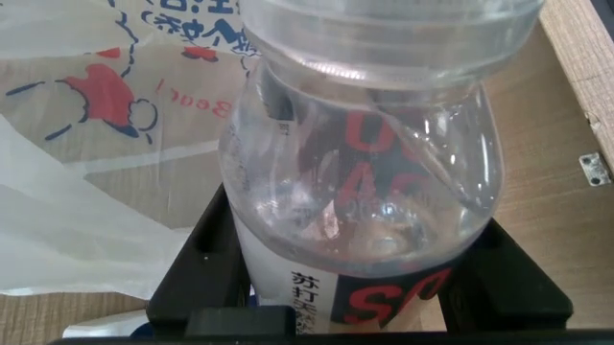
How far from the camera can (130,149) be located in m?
0.23

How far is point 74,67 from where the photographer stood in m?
0.22

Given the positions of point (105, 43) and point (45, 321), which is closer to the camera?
point (45, 321)

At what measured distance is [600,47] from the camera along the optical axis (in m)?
0.20

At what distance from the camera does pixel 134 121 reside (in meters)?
0.24

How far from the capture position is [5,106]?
197 millimetres

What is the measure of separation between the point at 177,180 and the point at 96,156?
0.06 m

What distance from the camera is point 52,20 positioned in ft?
0.65

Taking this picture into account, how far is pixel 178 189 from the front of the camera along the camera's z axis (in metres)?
0.24

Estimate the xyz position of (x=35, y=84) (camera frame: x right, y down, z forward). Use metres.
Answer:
(-0.182, -0.057, 0.208)

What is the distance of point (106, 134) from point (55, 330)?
5.12 inches

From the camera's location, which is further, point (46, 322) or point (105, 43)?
point (105, 43)

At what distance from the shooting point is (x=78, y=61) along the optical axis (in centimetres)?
22.2

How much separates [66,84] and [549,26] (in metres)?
0.35

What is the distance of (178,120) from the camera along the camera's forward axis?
26.1cm

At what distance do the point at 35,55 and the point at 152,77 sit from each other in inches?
2.85

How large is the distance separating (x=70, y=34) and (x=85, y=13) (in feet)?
0.06

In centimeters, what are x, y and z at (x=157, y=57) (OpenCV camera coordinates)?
(-12.0, -9.1, 25.3)

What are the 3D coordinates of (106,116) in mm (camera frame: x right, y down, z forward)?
(-149, -39, 231)

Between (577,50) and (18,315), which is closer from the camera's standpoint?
(18,315)

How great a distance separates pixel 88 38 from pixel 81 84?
0.03 metres
